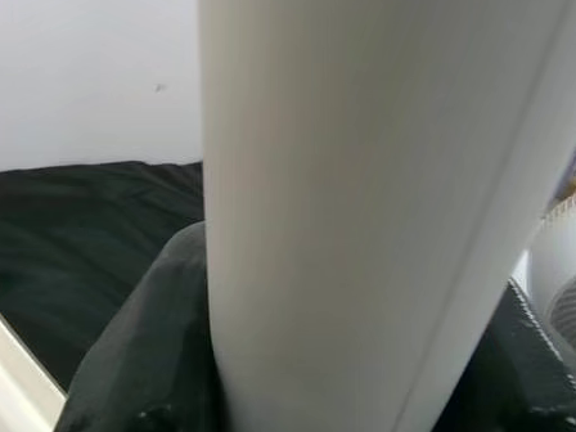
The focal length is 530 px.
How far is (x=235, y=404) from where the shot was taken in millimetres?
63

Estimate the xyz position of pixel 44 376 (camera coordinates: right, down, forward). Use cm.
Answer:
(-17.7, 11.7, 37.6)

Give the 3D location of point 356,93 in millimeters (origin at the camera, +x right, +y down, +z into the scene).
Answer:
(6, -11, 48)

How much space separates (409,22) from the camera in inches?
1.73

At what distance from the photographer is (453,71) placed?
0.05m

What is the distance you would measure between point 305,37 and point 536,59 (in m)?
0.02

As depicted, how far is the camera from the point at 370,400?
5.7 centimetres

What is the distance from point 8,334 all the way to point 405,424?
405mm

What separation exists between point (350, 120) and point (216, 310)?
2.6 centimetres

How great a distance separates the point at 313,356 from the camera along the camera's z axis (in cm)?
5.5

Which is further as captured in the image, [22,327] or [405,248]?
[22,327]

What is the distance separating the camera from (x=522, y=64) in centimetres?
4.7

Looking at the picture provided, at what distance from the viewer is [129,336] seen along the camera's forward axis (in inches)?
2.36

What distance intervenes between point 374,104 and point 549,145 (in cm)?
1.9

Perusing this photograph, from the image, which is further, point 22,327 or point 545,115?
point 22,327

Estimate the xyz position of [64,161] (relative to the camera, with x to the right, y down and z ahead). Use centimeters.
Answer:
(-27.5, -6.8, 63.5)

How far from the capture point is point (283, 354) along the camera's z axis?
56 millimetres

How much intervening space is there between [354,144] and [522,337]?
33 millimetres

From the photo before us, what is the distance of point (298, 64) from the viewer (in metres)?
0.05
